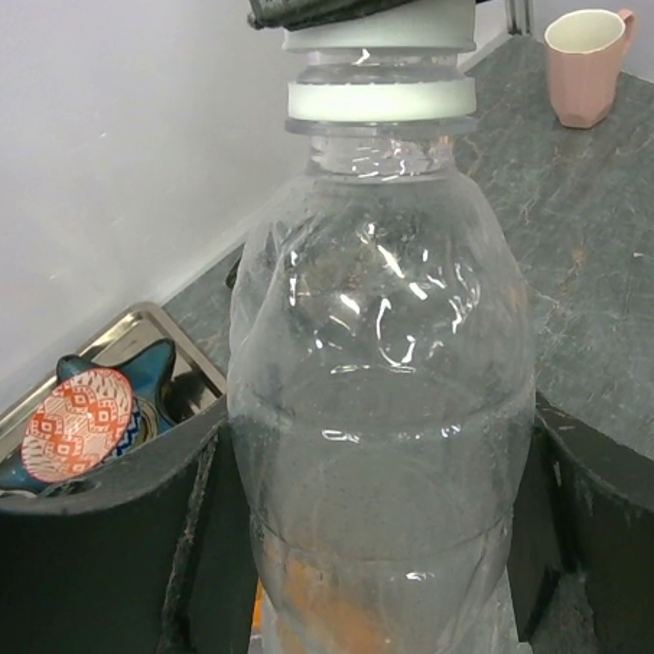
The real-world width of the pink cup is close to 3.1 inches.
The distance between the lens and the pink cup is 25.0 inches.
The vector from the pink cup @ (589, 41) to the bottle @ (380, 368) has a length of 26.4 inches.
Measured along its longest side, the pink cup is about 5.0 inches.
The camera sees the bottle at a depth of 3.3 inches.
